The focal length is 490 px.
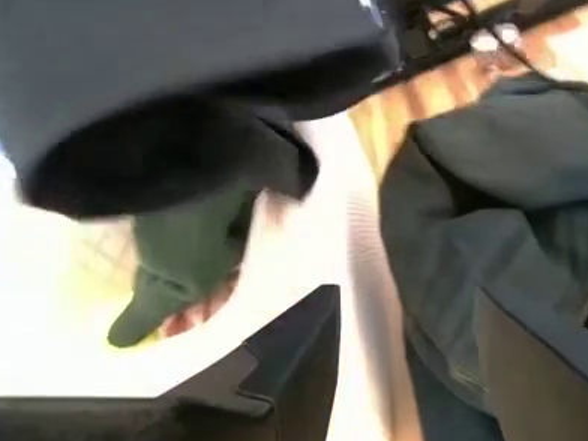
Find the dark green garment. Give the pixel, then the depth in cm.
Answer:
[186, 251], 36.4 cm

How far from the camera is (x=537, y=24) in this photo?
0.63m

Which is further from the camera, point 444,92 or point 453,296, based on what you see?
point 444,92

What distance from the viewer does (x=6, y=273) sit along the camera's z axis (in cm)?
45.0

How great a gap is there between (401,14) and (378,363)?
1.625 feet

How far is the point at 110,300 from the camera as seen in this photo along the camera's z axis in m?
0.51

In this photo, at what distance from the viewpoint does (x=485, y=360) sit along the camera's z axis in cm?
9.4

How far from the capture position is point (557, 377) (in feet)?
0.21

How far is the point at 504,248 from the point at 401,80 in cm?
48.7

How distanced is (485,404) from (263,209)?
0.17 metres

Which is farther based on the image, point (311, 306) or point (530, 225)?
point (530, 225)

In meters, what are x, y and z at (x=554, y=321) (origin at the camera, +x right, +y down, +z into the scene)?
(0.044, 0.017, 0.076)

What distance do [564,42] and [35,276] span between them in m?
0.65

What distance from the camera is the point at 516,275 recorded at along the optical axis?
28.3 cm

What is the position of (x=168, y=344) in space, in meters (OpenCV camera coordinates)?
(-0.056, 0.056, 0.230)

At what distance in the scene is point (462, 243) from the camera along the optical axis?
300mm

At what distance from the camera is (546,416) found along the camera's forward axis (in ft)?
0.22

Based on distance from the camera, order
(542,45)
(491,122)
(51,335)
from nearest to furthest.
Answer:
(491,122)
(51,335)
(542,45)
